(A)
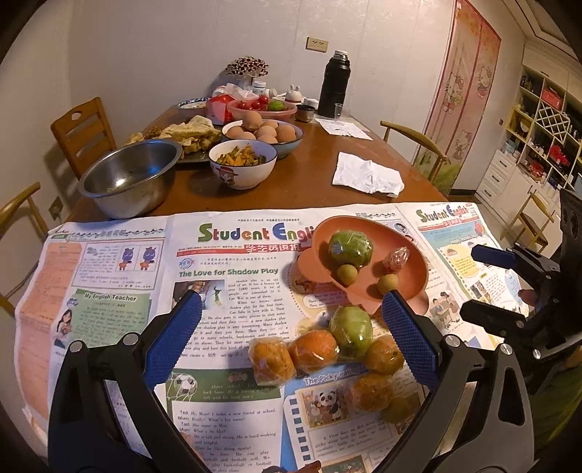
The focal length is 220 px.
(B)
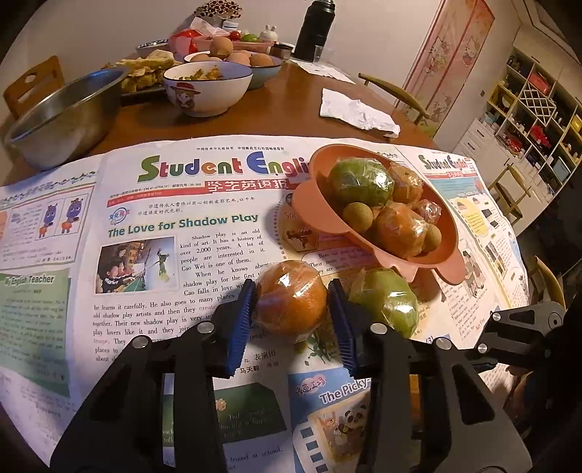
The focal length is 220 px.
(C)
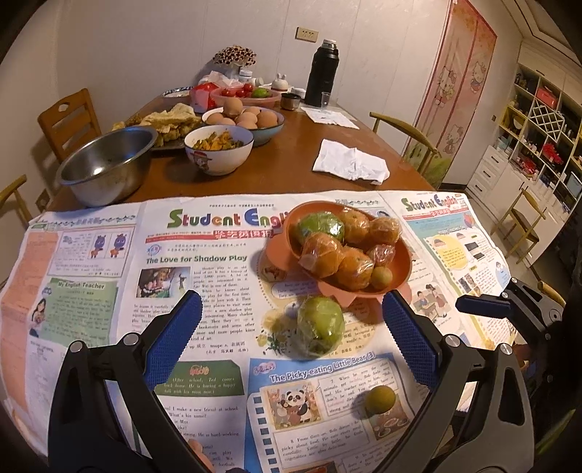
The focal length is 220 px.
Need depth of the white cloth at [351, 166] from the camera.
Around 0.433 m.
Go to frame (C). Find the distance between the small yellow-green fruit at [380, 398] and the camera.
The small yellow-green fruit at [380, 398] sits about 0.134 m away.
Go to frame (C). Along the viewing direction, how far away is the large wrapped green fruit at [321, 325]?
Approximately 0.160 m.
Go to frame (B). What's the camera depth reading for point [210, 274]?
That's 0.127 m.
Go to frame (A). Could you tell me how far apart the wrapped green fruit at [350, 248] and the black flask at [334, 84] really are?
Looks like 0.770 m.
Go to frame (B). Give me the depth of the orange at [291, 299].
I'd say 0.098 m.
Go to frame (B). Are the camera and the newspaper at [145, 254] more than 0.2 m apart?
no
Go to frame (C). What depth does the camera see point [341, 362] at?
0.173 m from the camera.
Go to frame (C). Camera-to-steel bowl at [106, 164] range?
Approximately 0.297 m.
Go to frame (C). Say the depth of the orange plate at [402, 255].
It's about 0.251 m away.
